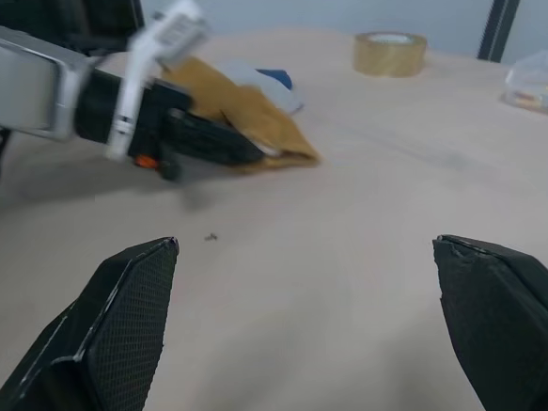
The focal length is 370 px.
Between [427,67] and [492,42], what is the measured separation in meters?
0.368

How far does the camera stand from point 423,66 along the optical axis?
558 millimetres

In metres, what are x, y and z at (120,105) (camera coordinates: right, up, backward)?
(-0.103, 0.067, -0.248)

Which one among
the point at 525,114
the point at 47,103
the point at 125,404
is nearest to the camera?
the point at 125,404

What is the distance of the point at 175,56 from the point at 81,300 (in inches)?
8.81

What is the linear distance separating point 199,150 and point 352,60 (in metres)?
0.384

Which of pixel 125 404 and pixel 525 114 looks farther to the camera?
pixel 525 114

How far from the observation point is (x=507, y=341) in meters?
0.068

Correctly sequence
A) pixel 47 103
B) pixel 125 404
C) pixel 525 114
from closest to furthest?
pixel 125 404 < pixel 47 103 < pixel 525 114

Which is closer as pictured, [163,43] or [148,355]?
[148,355]

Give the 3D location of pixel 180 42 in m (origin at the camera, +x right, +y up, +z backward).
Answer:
(-0.063, 0.109, -0.247)

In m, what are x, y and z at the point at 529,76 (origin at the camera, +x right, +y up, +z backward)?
(0.315, 0.159, -0.456)

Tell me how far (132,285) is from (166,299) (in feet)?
0.069

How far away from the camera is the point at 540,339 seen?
61 mm

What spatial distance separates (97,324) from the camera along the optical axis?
0.199ft

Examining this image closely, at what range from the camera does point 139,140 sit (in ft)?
0.872

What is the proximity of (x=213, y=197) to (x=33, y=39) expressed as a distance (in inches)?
6.40

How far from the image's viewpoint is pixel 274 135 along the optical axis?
1.093ft

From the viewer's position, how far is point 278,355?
16.3 centimetres

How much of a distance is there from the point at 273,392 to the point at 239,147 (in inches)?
7.41

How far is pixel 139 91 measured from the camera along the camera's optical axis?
0.251 meters

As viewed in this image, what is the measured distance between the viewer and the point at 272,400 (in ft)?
0.478

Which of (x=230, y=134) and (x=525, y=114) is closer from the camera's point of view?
(x=230, y=134)
